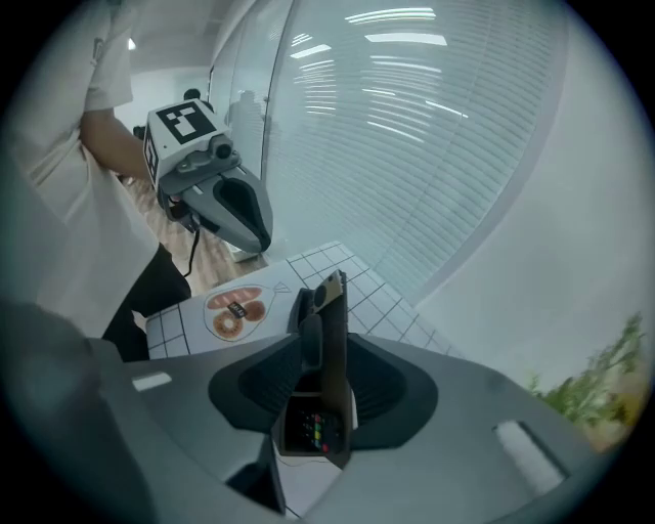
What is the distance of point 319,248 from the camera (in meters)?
0.51

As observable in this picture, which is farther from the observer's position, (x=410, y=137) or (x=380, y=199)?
(x=380, y=199)

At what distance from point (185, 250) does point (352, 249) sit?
1.57 meters

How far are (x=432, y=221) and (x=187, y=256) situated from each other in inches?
68.62

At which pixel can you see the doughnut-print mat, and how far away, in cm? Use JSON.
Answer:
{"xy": [234, 308], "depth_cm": 30.7}

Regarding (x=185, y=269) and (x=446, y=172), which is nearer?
(x=446, y=172)

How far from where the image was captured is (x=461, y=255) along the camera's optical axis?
0.28m

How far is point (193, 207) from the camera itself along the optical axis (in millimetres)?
121

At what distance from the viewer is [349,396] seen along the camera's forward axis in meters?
0.12

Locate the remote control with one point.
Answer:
[307, 425]

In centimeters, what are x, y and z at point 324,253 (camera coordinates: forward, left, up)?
(49.6, 0.5, 2.2)

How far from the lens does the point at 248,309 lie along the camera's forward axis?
314 mm

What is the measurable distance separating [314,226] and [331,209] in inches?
5.56

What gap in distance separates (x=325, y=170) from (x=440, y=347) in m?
0.69

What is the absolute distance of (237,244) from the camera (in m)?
0.15

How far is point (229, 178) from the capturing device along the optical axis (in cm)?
15.2

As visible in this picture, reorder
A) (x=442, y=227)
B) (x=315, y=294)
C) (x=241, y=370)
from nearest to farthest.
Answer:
(x=241, y=370), (x=315, y=294), (x=442, y=227)

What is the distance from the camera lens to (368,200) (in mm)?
458

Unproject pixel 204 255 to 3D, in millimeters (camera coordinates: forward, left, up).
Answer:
(1196, 1115, 44)
